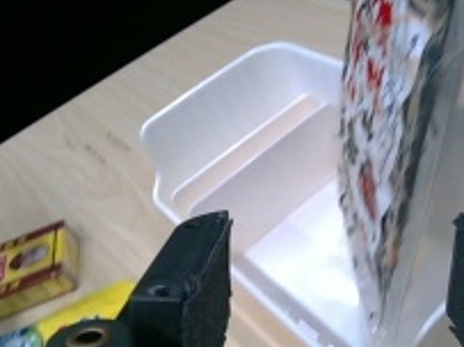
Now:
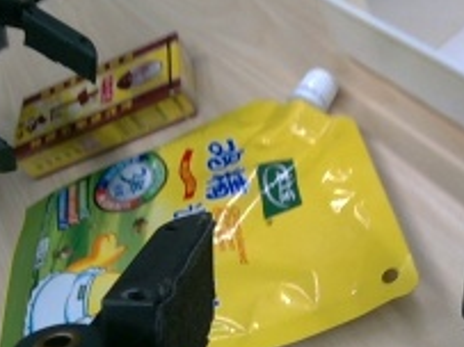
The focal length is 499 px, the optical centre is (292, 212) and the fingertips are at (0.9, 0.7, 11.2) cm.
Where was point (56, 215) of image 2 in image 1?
out of view
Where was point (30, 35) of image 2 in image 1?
out of view
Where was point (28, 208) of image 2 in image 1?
out of view
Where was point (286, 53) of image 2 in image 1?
[152, 238]
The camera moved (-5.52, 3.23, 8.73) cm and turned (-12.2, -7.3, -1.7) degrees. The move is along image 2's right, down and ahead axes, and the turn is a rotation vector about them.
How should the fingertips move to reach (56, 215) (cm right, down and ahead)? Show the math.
Match in image 1: out of view, so can't triangulate
Depth by eye ≈ 27.4 cm
Right of the camera = (x - centre x) × depth / focal length = (56 - 292) × 27.4 / 499 = -13.0 cm
Down from the camera = (y - centre y) × depth / focal length = (215 - 212) × 27.4 / 499 = 0.2 cm
Offset = (right, down, depth) - fingertips = (-13.0, 0.2, 27.4) - (0.9, 0.7, 11.2) = (-13.9, -0.5, 16.2) cm
Would closing now pinch that exact spot? no
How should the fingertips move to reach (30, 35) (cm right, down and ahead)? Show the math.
Match in image 1: out of view, so can't triangulate
Depth by eye ≈ 25.1 cm
Right of the camera ≈ -13.3 cm
Down from the camera ≈ -9.0 cm
Offset = (right, down, depth) - fingertips = (-13.3, -9.0, 25.1) - (0.9, 0.7, 11.2) = (-14.2, -9.7, 13.9) cm
Would closing now pinch that exact spot? no
